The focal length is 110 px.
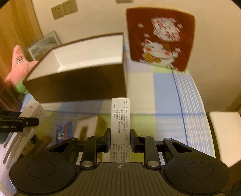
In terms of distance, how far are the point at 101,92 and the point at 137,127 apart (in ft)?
0.430

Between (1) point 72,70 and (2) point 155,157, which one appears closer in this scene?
(2) point 155,157

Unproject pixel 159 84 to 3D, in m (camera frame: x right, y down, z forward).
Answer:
(0.122, -0.064, 0.340)

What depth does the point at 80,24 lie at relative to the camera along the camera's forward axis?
486mm

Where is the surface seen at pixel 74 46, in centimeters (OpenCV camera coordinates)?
(-20.1, -25.1, 41.3)

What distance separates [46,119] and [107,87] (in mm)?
230

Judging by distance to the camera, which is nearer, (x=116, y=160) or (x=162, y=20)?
(x=116, y=160)

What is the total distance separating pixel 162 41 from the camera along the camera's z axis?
0.316 meters

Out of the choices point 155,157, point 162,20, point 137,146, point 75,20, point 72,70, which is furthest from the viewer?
point 75,20

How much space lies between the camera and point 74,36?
548 mm

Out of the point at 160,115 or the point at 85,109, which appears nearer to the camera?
the point at 160,115

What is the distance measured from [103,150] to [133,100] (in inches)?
9.05

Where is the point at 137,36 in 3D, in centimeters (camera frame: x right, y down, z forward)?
(6.2, -23.8, 34.3)

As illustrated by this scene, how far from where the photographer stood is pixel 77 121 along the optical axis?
29.0cm

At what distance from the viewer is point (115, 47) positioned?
1.392ft

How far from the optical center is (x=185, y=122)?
248 millimetres

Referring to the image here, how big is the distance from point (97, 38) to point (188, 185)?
19.00 inches

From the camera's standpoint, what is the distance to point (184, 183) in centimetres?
3.8

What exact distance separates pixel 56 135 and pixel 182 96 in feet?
1.175

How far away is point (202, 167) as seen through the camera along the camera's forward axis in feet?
0.147

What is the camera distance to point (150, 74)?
0.372 m

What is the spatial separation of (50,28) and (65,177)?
2.598 feet

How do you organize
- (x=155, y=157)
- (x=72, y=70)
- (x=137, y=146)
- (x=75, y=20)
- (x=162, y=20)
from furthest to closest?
(x=75, y=20)
(x=162, y=20)
(x=72, y=70)
(x=137, y=146)
(x=155, y=157)
